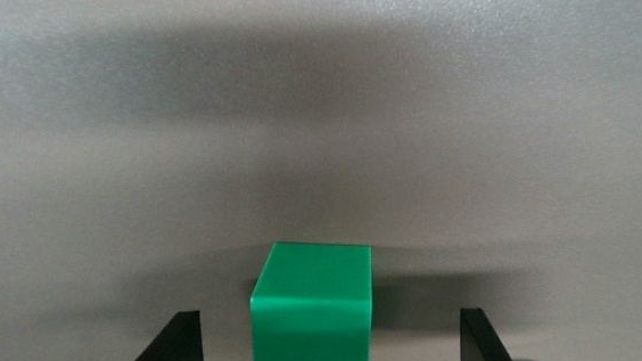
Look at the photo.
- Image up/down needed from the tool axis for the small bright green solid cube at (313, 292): Up
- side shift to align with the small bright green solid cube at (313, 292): Left 0.3 centimeters
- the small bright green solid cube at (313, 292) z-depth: 13.2 centimeters
